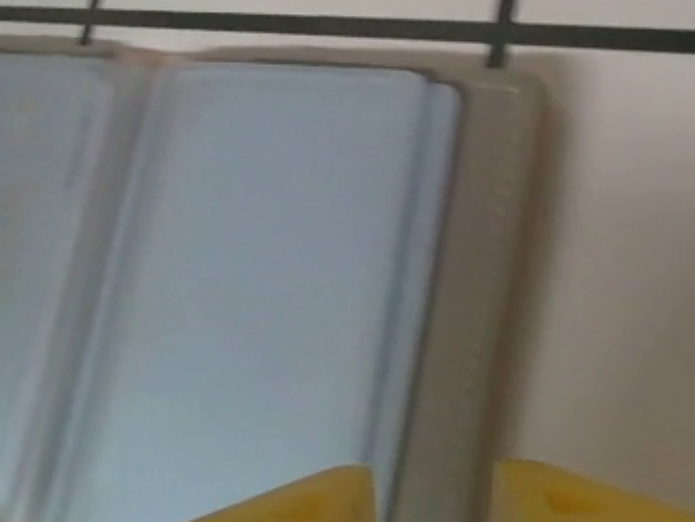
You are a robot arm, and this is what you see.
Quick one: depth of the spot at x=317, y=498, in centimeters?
8.3 cm
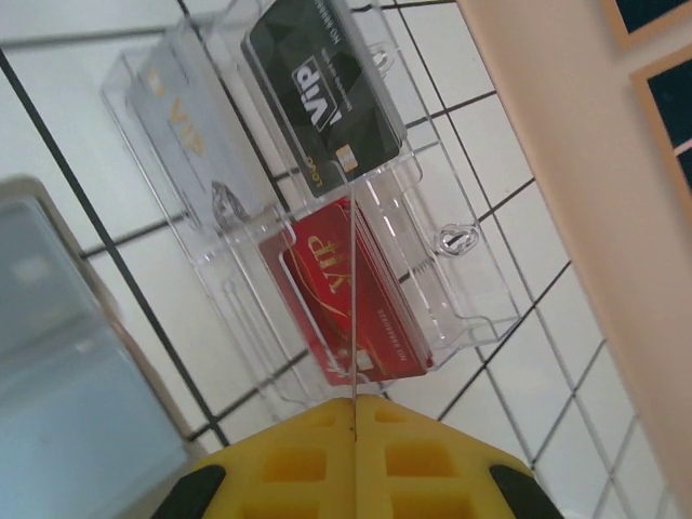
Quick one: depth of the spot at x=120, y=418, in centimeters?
18.1 cm
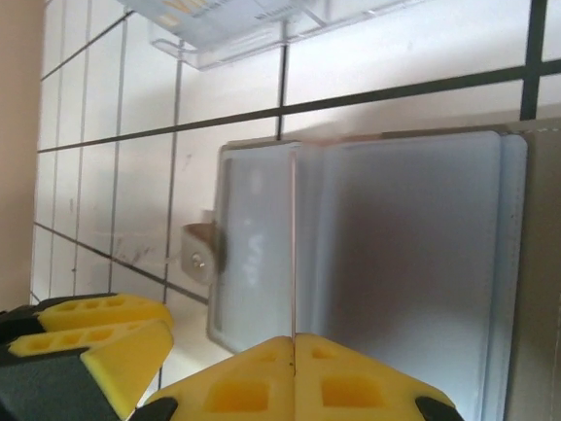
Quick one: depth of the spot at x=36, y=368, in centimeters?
14.7 cm
